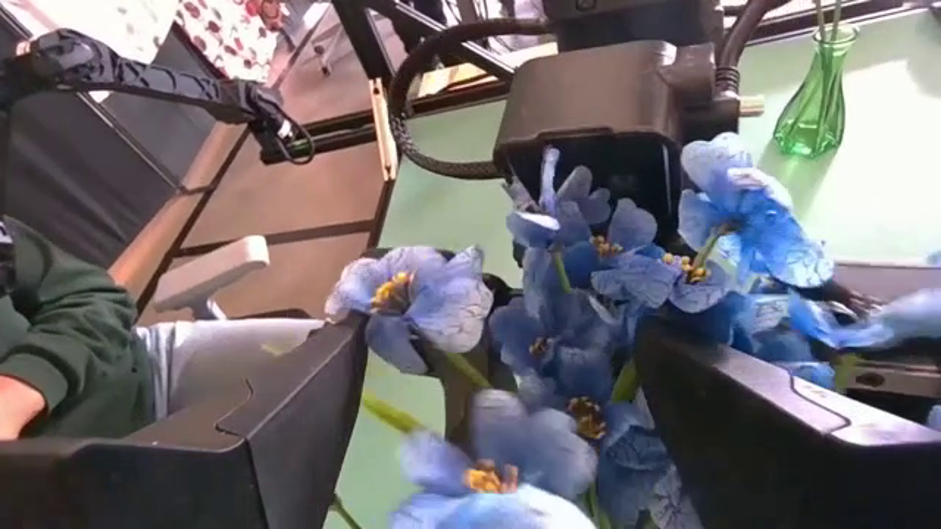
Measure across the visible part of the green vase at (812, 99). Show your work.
True size ≈ 12.4 cm
Edges: (805, 156), (822, 35)
Apparent size = sqrt((822 - 805)^2 + (156 - 35)^2) = 122 px
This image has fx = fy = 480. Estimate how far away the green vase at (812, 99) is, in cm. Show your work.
Depth = focal length * true size / apparent size = 480 * 12.4 / 122 = 48.8 cm
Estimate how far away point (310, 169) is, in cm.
241.6
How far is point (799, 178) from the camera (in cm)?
50.5
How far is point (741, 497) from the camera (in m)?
0.074
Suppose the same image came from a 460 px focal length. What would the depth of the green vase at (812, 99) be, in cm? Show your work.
Depth = focal length * true size / apparent size = 460 * 12.4 / 122 = 46.8 cm
